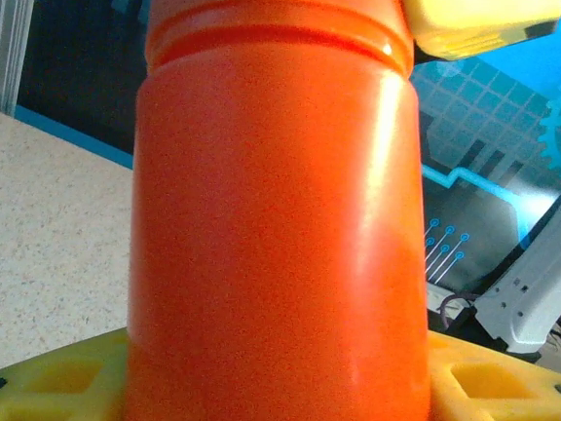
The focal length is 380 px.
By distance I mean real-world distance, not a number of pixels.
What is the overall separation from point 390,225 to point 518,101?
724 mm

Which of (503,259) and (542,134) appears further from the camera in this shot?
(503,259)

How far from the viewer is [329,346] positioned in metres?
0.05

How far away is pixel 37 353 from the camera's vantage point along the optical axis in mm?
322

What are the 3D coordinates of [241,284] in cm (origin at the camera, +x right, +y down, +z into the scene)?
(-0.5, 0.9, 4.8)

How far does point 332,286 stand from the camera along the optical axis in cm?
4.9

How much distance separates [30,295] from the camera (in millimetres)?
361

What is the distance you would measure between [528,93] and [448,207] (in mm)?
231

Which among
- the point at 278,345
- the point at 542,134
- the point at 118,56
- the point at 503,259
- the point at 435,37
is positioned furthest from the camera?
the point at 503,259

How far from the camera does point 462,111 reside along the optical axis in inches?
25.38

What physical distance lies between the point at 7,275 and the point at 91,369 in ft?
1.26

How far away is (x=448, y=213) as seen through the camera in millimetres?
735

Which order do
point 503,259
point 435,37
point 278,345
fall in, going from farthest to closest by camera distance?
point 503,259
point 435,37
point 278,345

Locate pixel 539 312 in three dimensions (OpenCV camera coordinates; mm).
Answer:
(268, 105, 398)

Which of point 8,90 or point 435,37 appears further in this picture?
point 8,90

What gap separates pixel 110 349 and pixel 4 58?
2.337ft

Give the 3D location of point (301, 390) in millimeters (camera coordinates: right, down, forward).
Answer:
(3, 22, 47)

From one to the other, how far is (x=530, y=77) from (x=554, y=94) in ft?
0.18

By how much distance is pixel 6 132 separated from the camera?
1.812 ft

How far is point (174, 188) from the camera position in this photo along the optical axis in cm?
5.1

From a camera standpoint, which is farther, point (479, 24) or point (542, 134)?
point (542, 134)

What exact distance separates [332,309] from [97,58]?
2.266 ft

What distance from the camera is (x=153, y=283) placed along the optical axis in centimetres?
5.2
